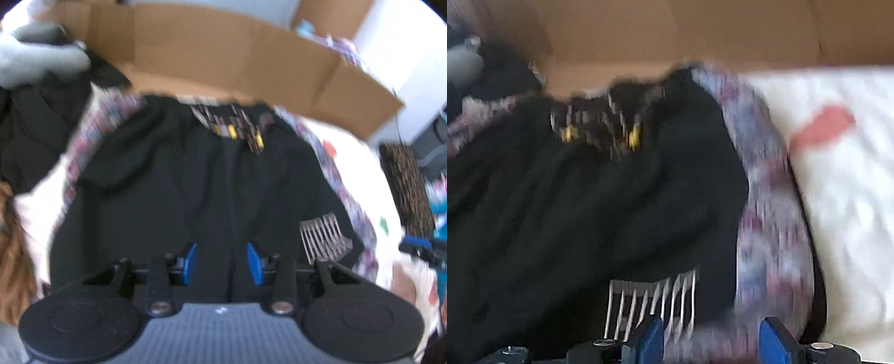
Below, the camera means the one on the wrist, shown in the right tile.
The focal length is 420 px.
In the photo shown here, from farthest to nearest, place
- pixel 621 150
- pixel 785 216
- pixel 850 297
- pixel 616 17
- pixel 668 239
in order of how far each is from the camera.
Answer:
pixel 616 17, pixel 621 150, pixel 668 239, pixel 785 216, pixel 850 297

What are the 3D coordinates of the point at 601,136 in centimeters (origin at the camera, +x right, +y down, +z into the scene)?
(-7.4, -5.0, 44.6)

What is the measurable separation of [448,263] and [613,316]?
24.0 cm

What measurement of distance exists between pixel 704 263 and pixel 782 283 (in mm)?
78

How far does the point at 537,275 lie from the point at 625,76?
0.39m

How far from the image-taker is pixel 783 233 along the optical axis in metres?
0.29

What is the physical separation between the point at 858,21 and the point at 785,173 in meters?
0.21

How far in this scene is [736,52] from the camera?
21.40 inches

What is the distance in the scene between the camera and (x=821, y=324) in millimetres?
256

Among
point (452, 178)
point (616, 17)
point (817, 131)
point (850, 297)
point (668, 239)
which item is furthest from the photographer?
point (616, 17)

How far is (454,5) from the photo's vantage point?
73.5 centimetres

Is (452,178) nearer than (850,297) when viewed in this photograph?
No

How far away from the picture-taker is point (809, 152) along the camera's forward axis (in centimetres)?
37.1

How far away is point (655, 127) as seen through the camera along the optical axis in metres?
0.45

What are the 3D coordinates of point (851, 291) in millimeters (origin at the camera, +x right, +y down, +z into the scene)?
(126, 76, 266)

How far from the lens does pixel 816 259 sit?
29.2cm

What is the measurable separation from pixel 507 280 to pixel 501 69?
513 mm

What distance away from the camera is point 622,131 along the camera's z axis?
17.94 inches

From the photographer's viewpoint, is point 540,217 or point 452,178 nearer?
point 540,217

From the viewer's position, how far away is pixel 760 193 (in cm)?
32.8

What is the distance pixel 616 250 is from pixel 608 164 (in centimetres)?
11.9

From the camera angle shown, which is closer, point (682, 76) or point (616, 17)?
point (682, 76)

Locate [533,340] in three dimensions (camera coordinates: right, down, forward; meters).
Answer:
(-0.114, 0.124, 0.307)
